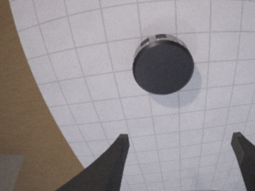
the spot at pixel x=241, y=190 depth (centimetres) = 54.5
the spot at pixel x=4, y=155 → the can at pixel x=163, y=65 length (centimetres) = 239.8
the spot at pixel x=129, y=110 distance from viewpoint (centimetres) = 33.4
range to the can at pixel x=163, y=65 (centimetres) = 24.1
